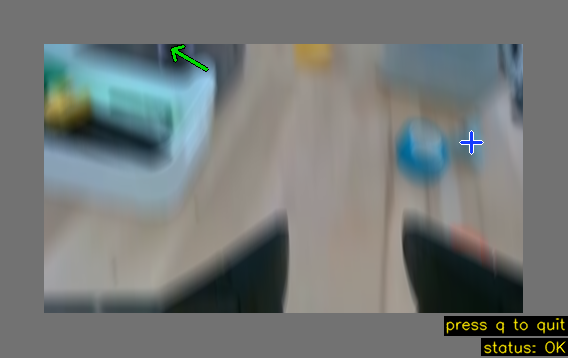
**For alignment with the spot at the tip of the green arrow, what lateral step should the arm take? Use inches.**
Estimate: 8.0 inches left.

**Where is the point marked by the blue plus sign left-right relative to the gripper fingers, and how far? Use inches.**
Maybe 7.9 inches right.

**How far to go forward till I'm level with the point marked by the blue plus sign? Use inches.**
13.1 inches.

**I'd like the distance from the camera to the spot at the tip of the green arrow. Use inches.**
17.2 inches.

